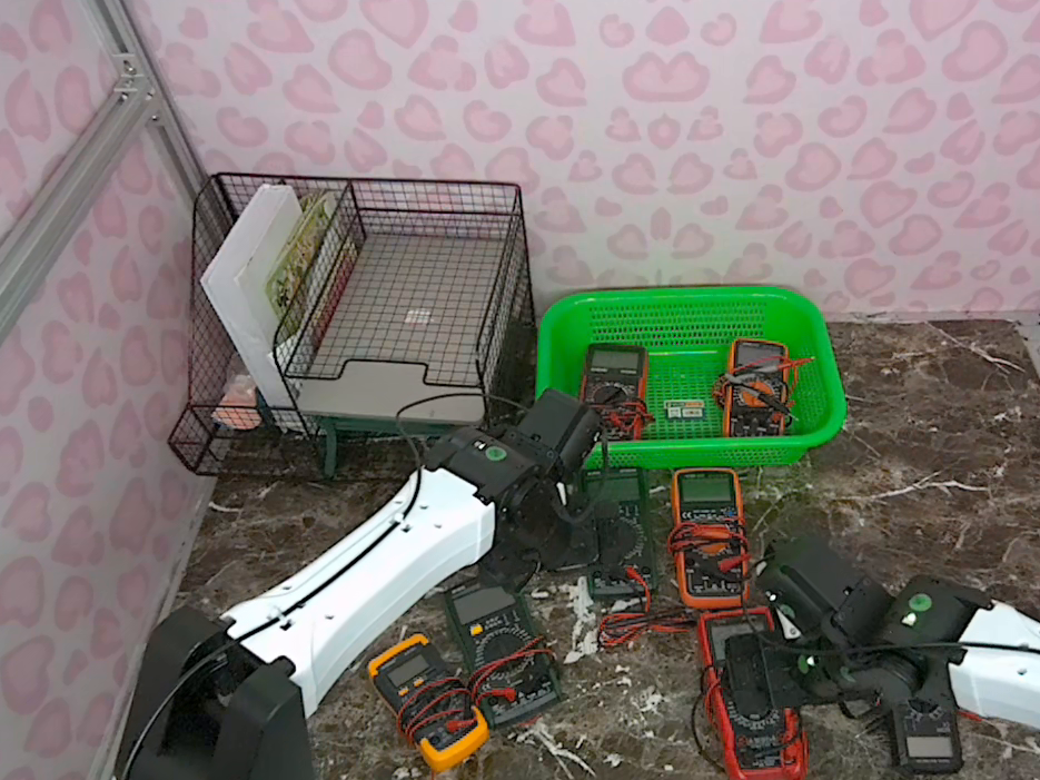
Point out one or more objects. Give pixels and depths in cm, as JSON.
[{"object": "dark green multimeter", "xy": [504, 633], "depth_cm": 89.3}, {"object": "yellow multimeter", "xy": [432, 708], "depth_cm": 82.6}, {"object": "white board in rack", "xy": [237, 278], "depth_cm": 90.6}, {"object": "black wire mesh rack", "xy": [332, 304], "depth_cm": 103.7}]
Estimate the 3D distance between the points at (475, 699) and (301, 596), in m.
0.418
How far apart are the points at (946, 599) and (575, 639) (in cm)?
45.4
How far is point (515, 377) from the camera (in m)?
1.048
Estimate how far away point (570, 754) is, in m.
0.849
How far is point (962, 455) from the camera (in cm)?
108.0
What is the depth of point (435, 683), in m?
0.854
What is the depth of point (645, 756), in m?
0.847
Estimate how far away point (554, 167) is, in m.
1.074
